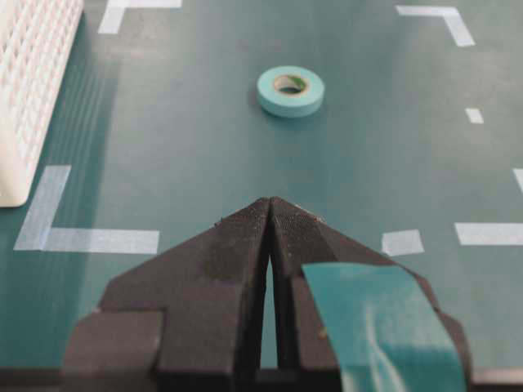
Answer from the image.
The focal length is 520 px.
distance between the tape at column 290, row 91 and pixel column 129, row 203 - 16.7 cm
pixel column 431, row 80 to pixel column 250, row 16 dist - 18.0 cm
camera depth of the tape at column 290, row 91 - 42.6 cm
